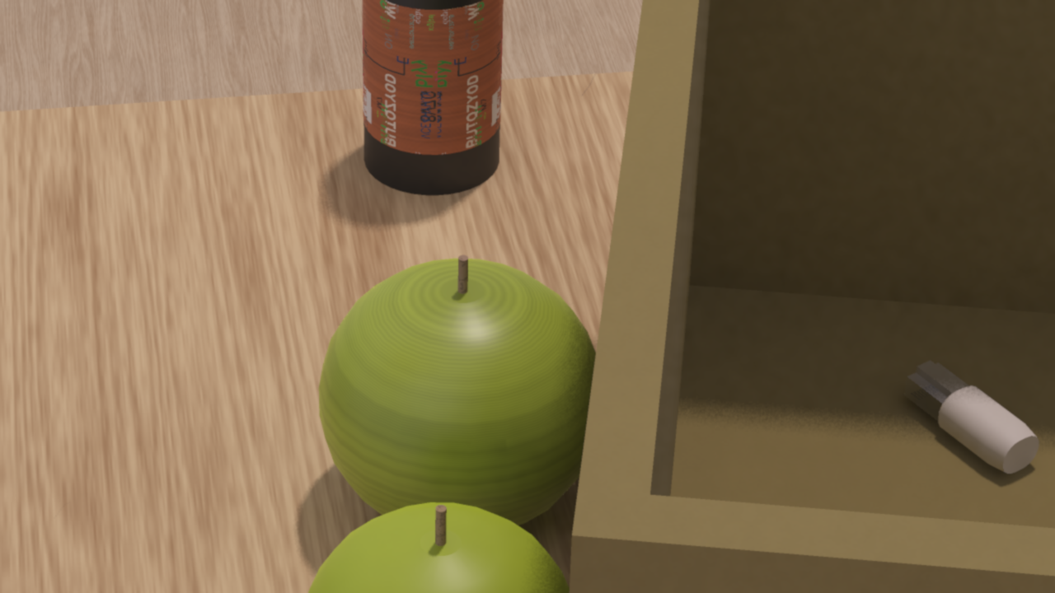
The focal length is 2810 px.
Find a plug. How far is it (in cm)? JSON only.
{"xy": [972, 417], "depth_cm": 75.6}
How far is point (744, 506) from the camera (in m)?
0.40
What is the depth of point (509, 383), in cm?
69.2
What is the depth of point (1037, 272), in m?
0.81
